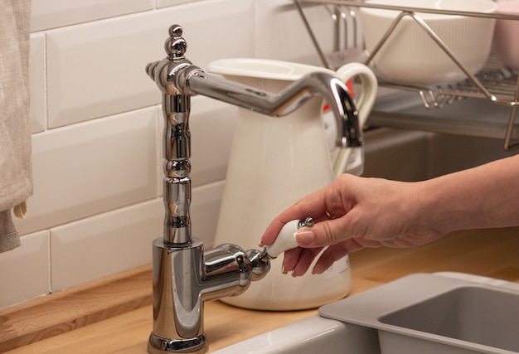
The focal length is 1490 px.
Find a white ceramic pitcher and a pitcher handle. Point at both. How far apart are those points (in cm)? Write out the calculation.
White ceramic pitcher: at (283, 176), depth: about 163.4 cm
Pitcher handle: at (361, 105), depth: about 171.4 cm
Offset across the image: about 12.2 cm
Depth offset = 171.4 - 163.4 = 8.0 cm
Straight-line distance = sqrt(offset across the image^2 + depth offset^2) = sqrt(12.2^2 + 8.0^2) = 14.6 cm
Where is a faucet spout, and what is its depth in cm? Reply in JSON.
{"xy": [282, 98], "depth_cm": 137.9}
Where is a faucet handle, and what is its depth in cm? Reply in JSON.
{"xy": [286, 238], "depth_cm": 151.8}
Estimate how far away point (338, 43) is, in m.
1.936
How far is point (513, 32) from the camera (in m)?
1.757
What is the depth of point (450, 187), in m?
1.443
